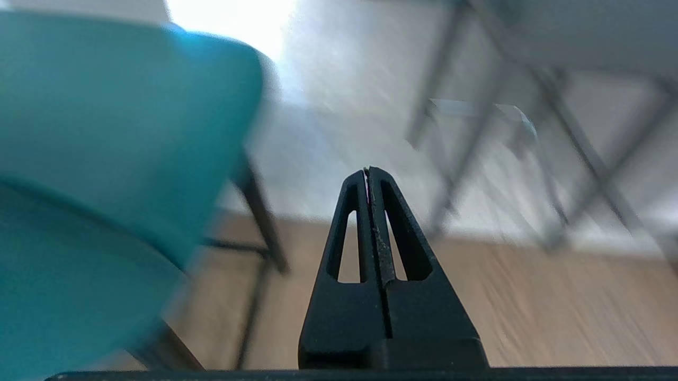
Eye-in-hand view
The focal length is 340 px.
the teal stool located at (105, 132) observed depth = 28.5 cm
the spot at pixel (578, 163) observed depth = 130.7 cm
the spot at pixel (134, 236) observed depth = 22.7 cm
